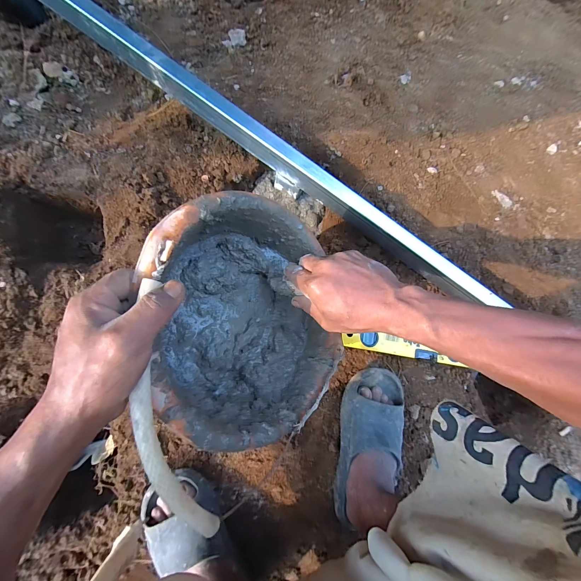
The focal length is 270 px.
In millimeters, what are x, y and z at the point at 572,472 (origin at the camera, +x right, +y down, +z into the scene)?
(605, 390, 577)

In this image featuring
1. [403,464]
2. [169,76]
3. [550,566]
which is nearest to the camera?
[550,566]

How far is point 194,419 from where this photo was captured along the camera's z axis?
26.1 centimetres

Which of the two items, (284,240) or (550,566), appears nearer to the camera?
(550,566)

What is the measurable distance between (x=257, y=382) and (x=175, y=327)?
13.2cm

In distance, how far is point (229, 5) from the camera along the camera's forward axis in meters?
0.584

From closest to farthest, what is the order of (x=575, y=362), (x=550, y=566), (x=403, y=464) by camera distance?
1. (x=550, y=566)
2. (x=575, y=362)
3. (x=403, y=464)

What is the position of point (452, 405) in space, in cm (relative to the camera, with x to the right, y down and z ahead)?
(18.9, 13.4, 31.3)

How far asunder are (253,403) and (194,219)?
24.1 cm

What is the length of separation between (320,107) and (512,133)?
0.459 meters

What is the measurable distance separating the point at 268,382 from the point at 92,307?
23.5 centimetres

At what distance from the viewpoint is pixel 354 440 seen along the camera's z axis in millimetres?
457

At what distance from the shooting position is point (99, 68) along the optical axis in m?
0.533

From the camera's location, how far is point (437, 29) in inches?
24.96

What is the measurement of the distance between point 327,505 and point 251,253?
473mm

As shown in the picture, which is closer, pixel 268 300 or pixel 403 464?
pixel 268 300

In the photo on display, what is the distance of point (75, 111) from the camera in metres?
0.523

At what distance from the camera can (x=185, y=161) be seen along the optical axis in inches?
21.27

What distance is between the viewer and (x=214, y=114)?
0.488 m

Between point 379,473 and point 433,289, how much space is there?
1.183 feet

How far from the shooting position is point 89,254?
63.1cm

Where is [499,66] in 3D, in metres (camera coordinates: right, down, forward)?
(0.505, -0.541, 0.648)

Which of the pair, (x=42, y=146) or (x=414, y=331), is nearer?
(x=414, y=331)
